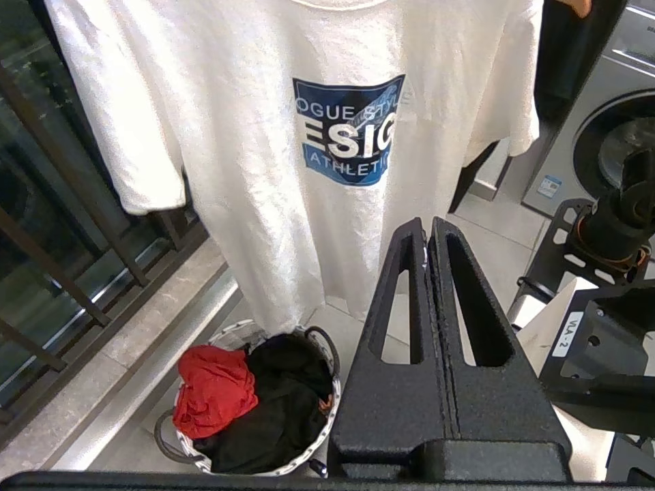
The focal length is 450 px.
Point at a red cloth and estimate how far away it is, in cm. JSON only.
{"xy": [217, 397], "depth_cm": 95.1}
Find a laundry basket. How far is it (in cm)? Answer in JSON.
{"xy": [241, 336], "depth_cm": 110.3}
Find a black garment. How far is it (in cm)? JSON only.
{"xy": [269, 435], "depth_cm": 96.2}
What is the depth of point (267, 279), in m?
0.700
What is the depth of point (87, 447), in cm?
109.6
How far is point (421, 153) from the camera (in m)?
0.630
